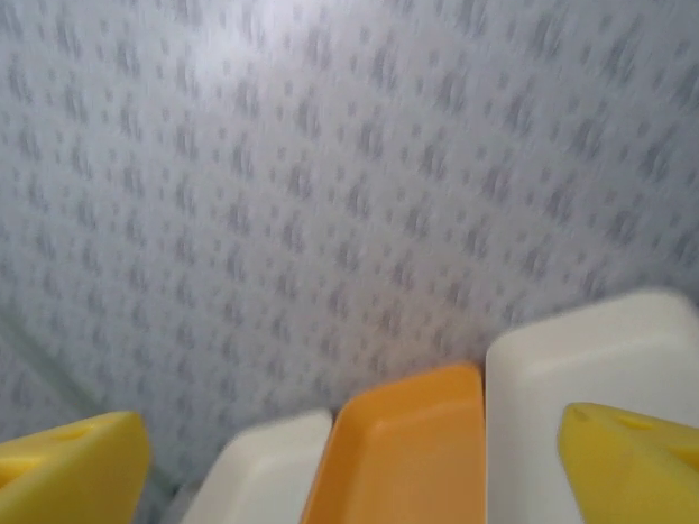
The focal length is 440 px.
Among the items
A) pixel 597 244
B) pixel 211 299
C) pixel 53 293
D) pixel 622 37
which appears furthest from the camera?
pixel 53 293

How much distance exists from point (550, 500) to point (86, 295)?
76.8 cm

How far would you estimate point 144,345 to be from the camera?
0.792 m

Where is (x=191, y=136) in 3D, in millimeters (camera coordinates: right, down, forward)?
(-219, -174, 604)

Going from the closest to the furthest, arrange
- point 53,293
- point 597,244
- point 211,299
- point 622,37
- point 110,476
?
1. point 110,476
2. point 622,37
3. point 597,244
4. point 211,299
5. point 53,293

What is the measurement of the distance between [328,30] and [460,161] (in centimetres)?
22.6

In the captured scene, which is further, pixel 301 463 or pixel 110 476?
pixel 301 463

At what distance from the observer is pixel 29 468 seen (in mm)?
70

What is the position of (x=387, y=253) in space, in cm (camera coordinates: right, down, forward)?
(5.5, -1.3, 63.3)

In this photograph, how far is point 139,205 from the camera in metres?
0.666

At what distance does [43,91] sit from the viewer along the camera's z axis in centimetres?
61.1

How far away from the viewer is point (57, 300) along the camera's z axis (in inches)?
30.65

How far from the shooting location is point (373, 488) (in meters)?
0.623

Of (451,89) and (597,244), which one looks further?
(597,244)

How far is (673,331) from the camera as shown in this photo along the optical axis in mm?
547

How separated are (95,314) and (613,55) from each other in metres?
0.867

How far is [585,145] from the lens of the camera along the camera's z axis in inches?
20.79

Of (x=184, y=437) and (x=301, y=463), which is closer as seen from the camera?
(x=301, y=463)

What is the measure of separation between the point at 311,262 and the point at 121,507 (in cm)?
57.8

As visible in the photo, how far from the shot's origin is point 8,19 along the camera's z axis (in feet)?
1.886

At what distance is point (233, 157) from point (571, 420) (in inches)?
23.04

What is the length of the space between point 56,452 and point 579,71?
58.1cm

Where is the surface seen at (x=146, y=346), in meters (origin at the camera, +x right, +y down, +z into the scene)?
(-0.370, 0.153, 0.793)
